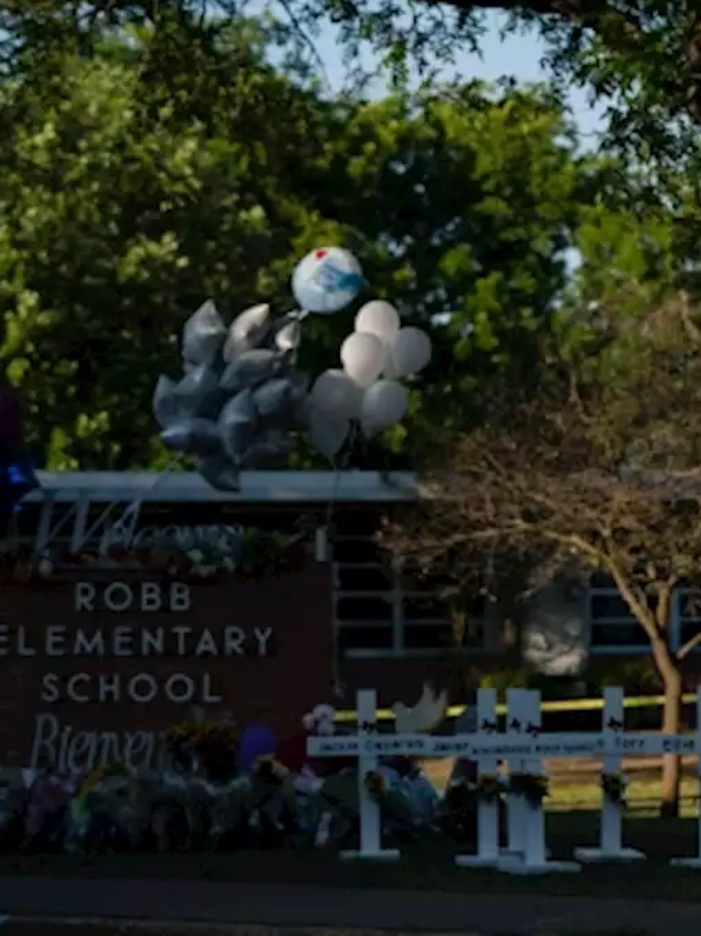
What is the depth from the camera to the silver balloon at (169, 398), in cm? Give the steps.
Edges: (160, 375), (170, 425)
Real size across the view ≈ 37.0 cm
Apparent size = √((170 − 160)² + (425 − 375)²) = 51 px
Focal length ≈ 2870 px
Distance = focal length × real size ÷ apparent size = 2870 × 37.0 ÷ 51 = 2082.2 cm
